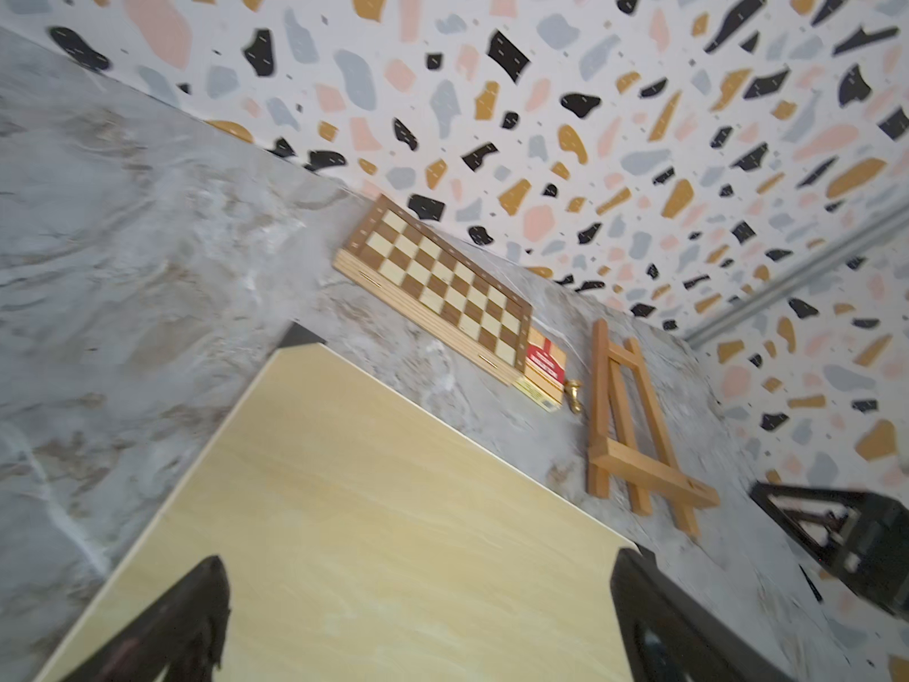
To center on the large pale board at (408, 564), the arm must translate left.
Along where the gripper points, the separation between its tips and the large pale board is 13 cm.
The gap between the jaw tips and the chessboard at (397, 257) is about 36 cm.
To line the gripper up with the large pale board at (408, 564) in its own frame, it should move 1 cm left and 18 cm down.
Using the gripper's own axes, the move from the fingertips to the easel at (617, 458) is 21 cm right, 19 cm down and 26 cm forward.
